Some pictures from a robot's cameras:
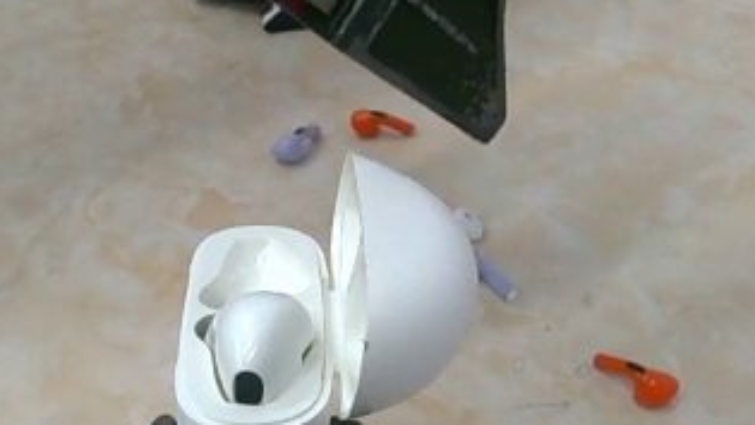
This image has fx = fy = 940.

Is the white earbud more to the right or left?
Left
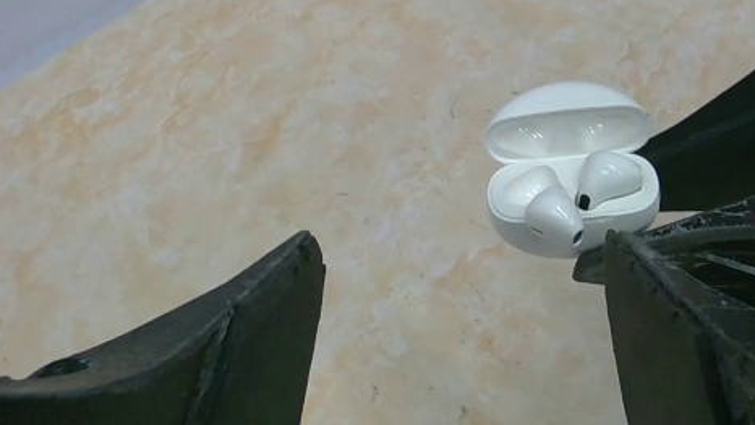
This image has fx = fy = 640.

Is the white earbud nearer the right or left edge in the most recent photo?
Right
